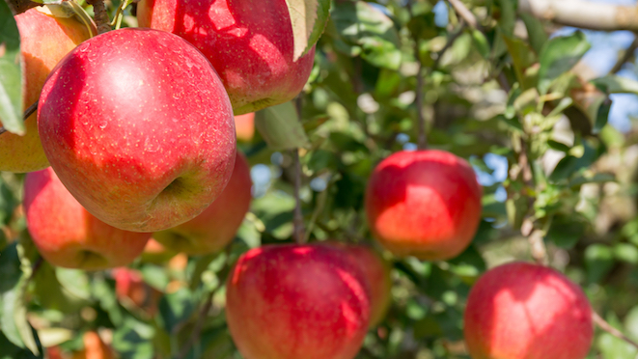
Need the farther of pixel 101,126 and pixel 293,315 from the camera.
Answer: pixel 293,315
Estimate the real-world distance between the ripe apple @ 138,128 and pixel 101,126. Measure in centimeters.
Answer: 1.6
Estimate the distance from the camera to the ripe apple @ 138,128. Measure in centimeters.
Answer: 37.6
